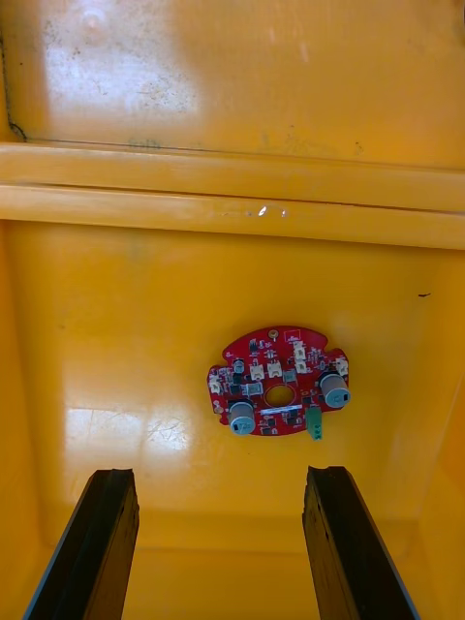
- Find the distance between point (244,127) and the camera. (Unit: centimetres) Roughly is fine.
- It's 21 centimetres away.
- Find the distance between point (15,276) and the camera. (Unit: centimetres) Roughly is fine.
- It's 24 centimetres away.
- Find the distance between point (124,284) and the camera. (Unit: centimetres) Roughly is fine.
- It's 24 centimetres away.
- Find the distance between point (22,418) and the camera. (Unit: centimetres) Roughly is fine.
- It's 27 centimetres away.
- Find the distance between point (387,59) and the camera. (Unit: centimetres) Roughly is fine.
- It's 20 centimetres away.
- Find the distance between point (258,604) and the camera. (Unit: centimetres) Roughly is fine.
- It's 29 centimetres away.
